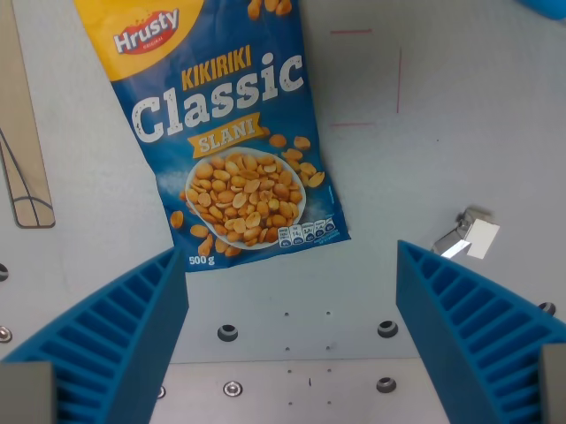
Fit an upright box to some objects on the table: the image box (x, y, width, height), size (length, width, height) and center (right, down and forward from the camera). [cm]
- small metal bracket: [432, 208, 68, 51], [4.8, 3.0, 2.0], [14.7, 2.0, 42.9] cm

